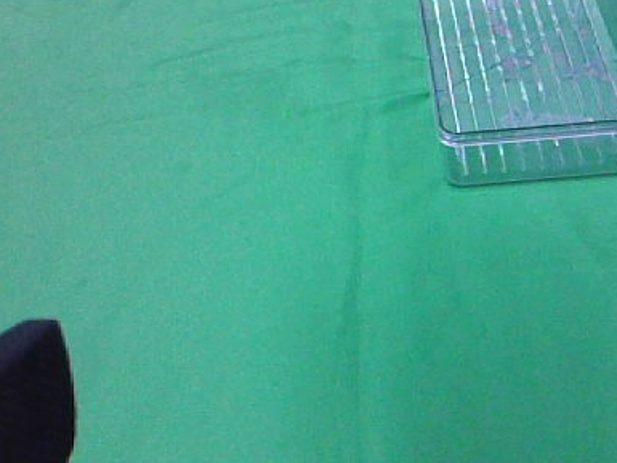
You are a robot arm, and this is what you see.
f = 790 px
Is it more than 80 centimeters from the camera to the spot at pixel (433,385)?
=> no
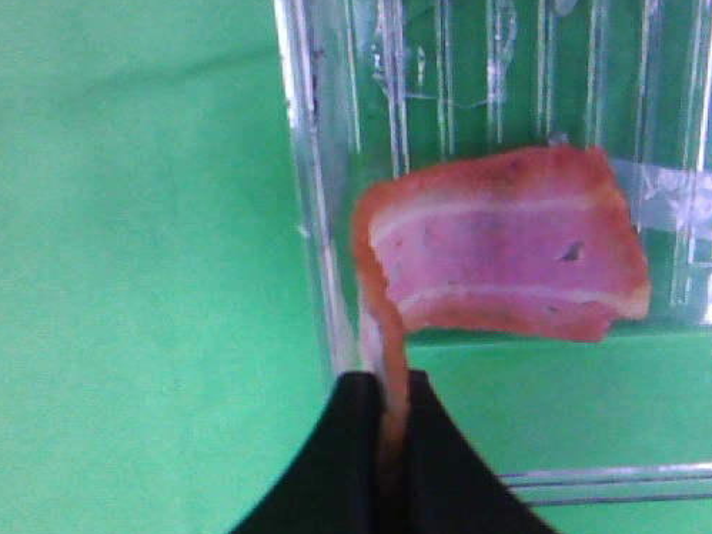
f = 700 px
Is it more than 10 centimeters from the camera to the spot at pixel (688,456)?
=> yes
